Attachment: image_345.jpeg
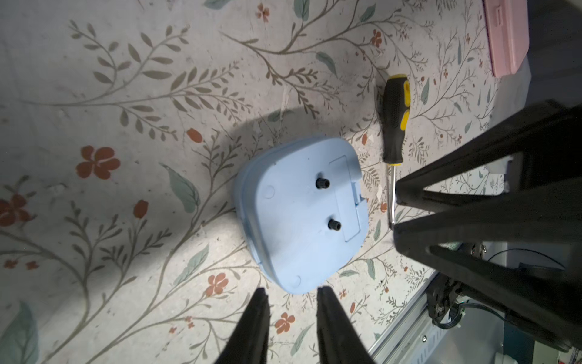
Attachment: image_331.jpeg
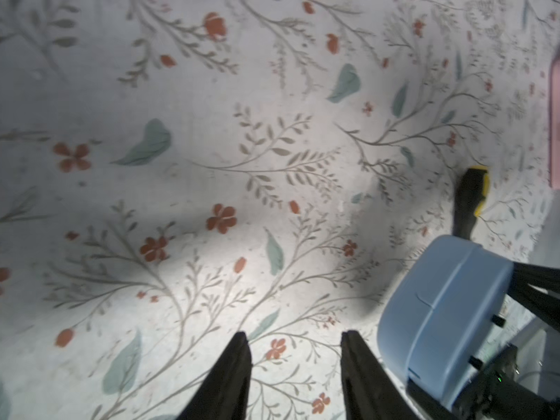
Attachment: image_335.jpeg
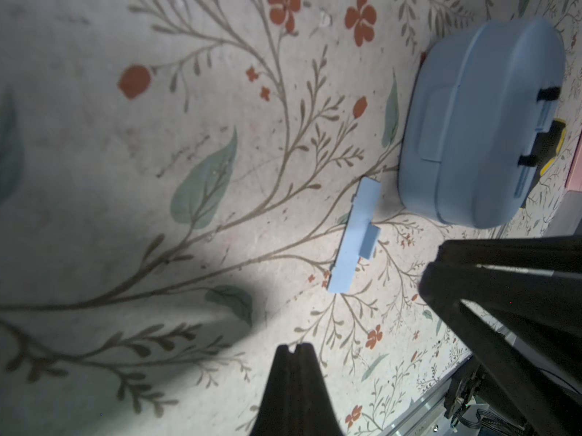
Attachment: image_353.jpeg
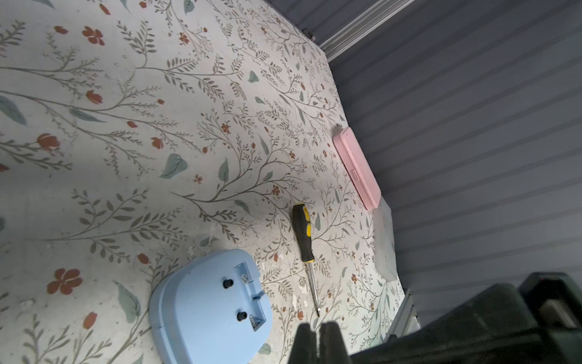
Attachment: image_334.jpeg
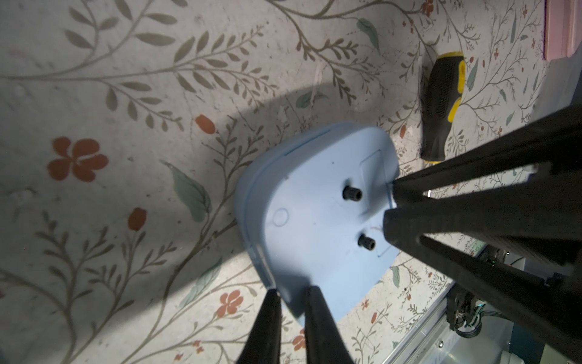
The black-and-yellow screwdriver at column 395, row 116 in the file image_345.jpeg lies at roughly 7.8 inches from the camera.
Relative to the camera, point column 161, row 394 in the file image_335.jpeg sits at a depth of 3.4 inches.
